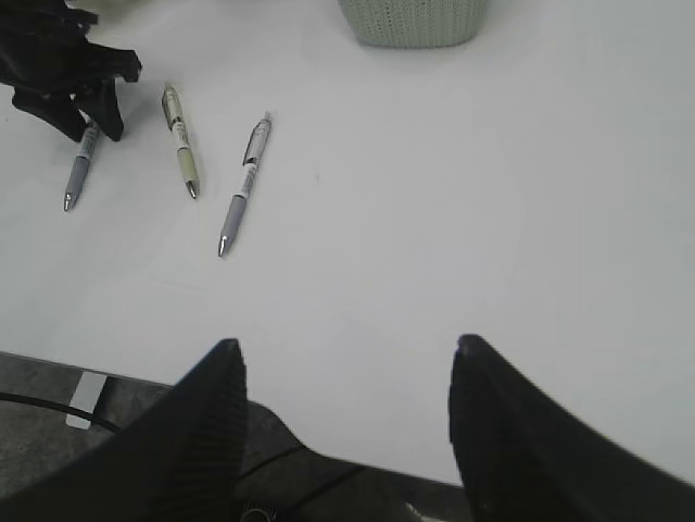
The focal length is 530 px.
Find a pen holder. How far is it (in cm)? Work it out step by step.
Location: (382, 22)
Endpoints: (351, 23), (480, 23)
Size in the image = 480 - 351 = 129 px
Actual size ≈ 11.7 cm
Depth = focal length * actual size / size in the image = 530 * 11.7 / 129 = 48.1 cm
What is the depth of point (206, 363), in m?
0.10
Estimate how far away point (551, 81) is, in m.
0.46
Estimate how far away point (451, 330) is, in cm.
37.7
